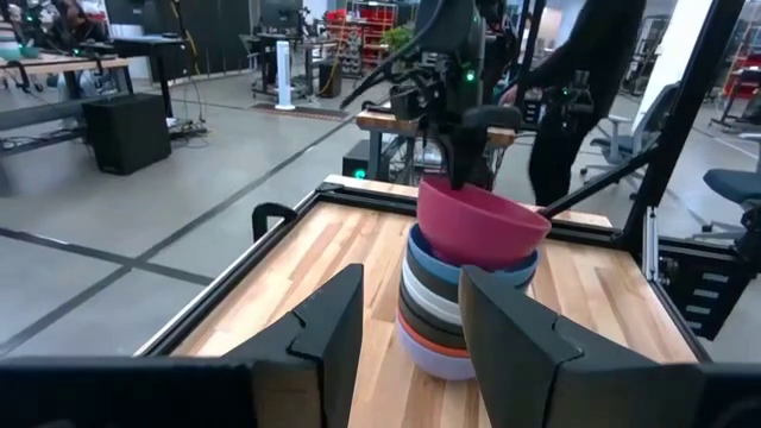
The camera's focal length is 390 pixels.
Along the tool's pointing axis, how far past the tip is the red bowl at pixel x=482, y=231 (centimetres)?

25.0 centimetres

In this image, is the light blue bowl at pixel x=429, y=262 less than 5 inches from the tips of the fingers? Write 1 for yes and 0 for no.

0

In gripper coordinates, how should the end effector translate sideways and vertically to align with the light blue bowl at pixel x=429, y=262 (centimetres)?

3.8 centimetres right, 12.7 centimetres down

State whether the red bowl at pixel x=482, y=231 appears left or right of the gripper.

Right

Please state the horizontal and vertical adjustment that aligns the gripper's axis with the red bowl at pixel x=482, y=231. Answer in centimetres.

8.5 centimetres right, 8.5 centimetres down

